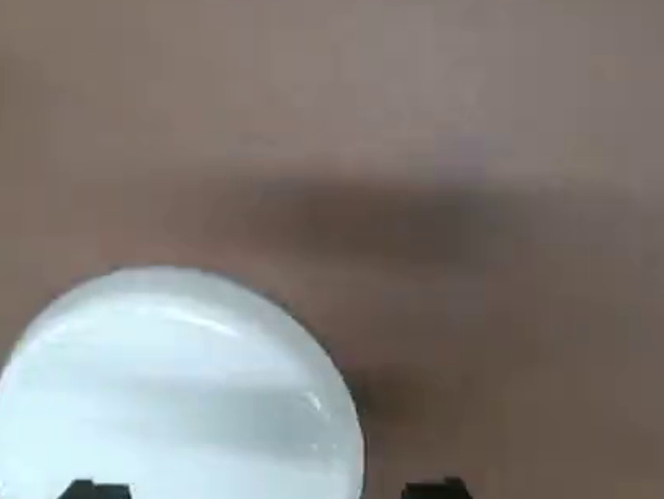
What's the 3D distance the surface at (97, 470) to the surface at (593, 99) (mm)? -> 266 mm
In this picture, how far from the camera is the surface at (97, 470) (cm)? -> 27.6 cm
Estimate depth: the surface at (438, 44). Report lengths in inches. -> 10.2 in
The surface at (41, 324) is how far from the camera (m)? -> 0.275 m
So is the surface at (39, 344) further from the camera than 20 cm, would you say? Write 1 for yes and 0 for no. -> 1
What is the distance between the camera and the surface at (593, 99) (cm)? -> 25.7 cm
